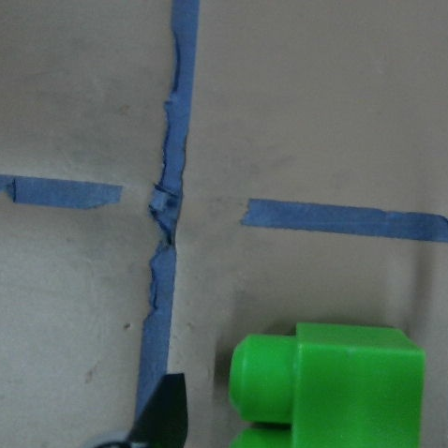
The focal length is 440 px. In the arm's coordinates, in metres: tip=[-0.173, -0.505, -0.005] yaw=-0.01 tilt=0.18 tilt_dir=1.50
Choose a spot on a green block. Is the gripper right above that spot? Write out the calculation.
Green block: pixel (345, 384)
Where the gripper would land: (316, 381)
Gap right in the image ≈ 0.006 m
Gap up in the image ≈ 0.008 m
Image right, in the arm's axes = (cos(yaw), sin(yaw)) = (cos(-0.01), sin(-0.01)) = (1.000, -0.010)
Image up, in the arm's axes = (-sin(yaw), cos(yaw)) = (0.010, 1.000)
Move = gap right × image right + gap up × image up = 0.006 × (1.000, -0.010) + 0.008 × (0.010, 1.000) = (0.006, 0.008) m
Target = tip + move = (-0.173, -0.505) + (0.006, 0.008) = (-0.167, -0.497) m
Length of the move = √(0.006² + 0.008²) = 0.010 m
Lined up (within 0.02 m)? 0.010 < 0.02, so yes
